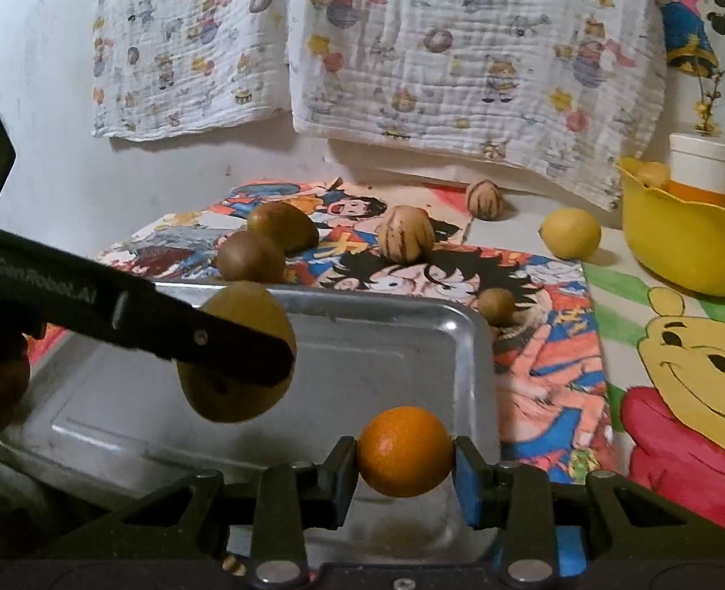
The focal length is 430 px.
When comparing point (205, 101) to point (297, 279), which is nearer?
point (297, 279)

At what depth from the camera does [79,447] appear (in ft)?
0.66

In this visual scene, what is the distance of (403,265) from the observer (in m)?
0.40

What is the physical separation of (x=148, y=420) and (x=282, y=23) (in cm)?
55.6

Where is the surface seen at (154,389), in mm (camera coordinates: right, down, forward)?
(-133, 56, 246)

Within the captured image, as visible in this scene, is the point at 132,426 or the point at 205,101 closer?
the point at 132,426

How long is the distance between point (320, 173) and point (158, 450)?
51.4 centimetres

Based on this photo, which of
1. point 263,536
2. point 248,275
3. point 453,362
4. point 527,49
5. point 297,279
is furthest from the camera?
point 527,49

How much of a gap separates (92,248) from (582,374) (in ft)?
3.72

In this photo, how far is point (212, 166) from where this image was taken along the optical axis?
2.317 ft

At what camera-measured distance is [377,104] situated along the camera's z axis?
0.52 m

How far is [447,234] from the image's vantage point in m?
0.48

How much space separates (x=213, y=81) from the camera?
24.22 inches

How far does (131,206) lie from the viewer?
83.5 cm

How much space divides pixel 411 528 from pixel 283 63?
0.61 metres

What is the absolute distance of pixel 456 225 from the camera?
0.50 meters

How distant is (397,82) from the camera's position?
1.654 ft

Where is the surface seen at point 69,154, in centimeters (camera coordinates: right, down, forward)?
(-73.9, -37.0, 85.6)

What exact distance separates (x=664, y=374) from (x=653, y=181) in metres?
0.24

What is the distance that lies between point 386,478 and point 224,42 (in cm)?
68.6

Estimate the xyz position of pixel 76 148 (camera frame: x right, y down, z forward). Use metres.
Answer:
(-0.697, -0.373, 0.834)

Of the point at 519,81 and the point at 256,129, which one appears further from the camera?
the point at 256,129

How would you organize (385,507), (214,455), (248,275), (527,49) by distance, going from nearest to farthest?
(385,507) < (214,455) < (248,275) < (527,49)
